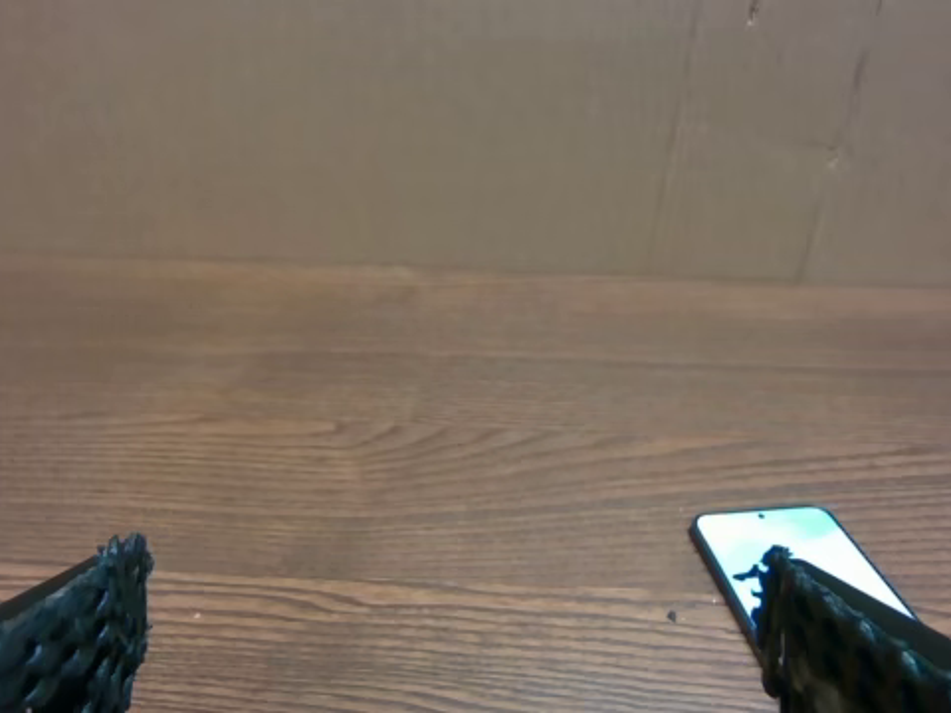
- What lateral correction lines the TCP up with the phone at pixel (732,535)? (Unit: cm) Tell me briefly.
- 13.7 centimetres right or so.
- What's the camera depth reading for the phone at pixel (732,535)? (Unit: cm) Tell me briefly.
- Close to 32.0 centimetres.
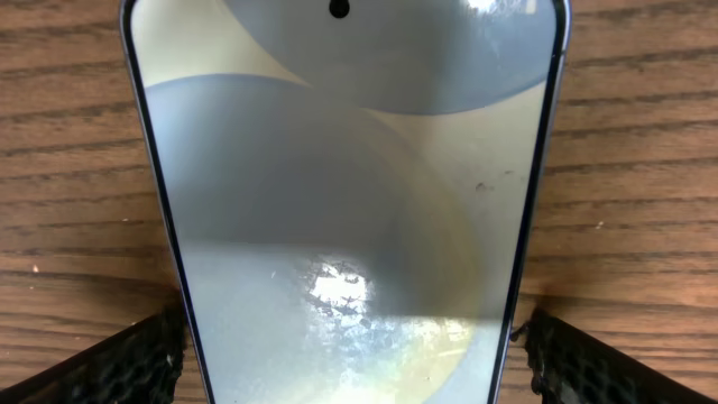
- What lateral correction lines the TCP up with the phone at pixel (348,116)? (Unit: cm) Tell me briefly.
- 0.1 centimetres left or so.
- What's the camera depth reading for the phone at pixel (348,116)? (Unit: cm) Tell me briefly.
- Close to 6.6 centimetres.
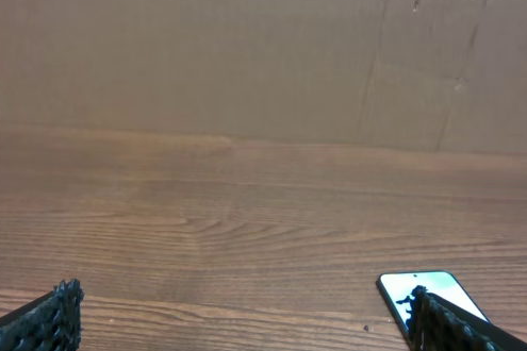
- What lateral correction lines the TCP up with the phone at pixel (395,284)? (Unit: cm) Tell me briefly.
- 13.6 centimetres right or so.
- What's the camera depth reading for the phone at pixel (395,284)? (Unit: cm) Tell me briefly.
- Close to 32.0 centimetres.
